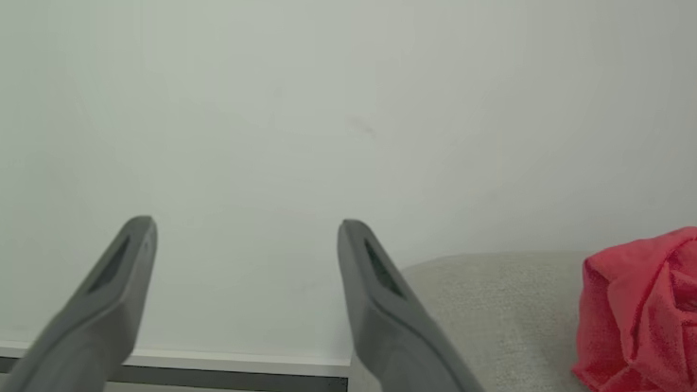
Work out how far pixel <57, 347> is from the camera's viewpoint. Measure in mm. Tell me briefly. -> 63 mm or so.
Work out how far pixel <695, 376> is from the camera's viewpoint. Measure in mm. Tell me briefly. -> 230 mm or so.
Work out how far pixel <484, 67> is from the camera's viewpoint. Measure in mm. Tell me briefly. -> 548 mm or so.
